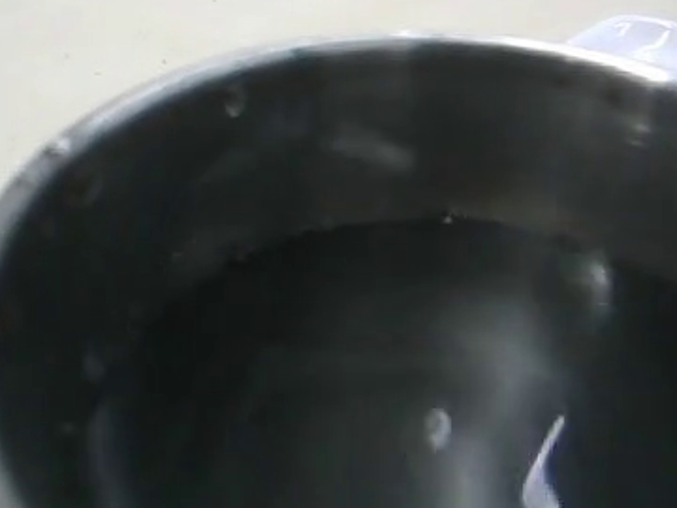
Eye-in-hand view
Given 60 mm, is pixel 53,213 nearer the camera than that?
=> No.
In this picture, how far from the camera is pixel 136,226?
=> About 101 mm.
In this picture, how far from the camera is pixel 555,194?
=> About 120 mm.
